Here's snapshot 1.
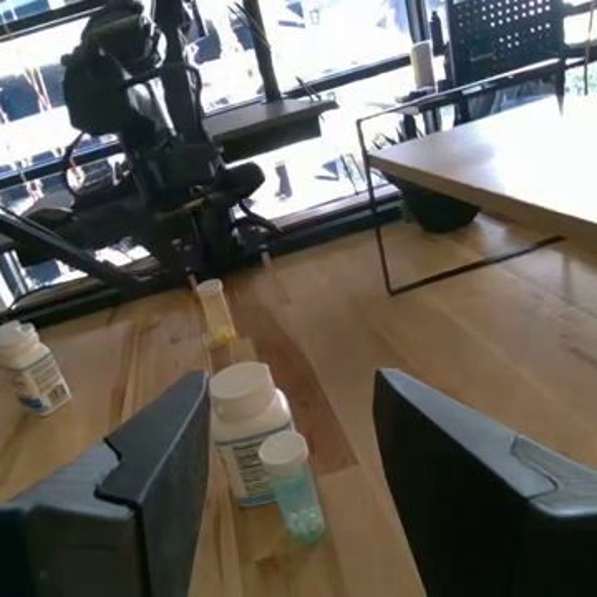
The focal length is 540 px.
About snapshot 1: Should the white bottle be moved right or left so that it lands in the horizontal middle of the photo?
Right

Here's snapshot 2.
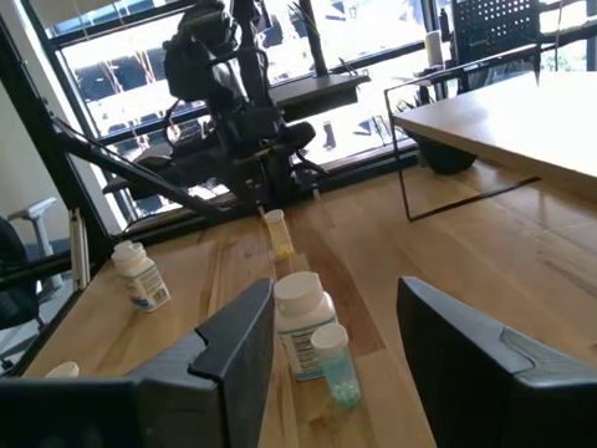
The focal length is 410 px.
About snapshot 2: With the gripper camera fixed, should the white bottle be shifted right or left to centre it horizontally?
Right

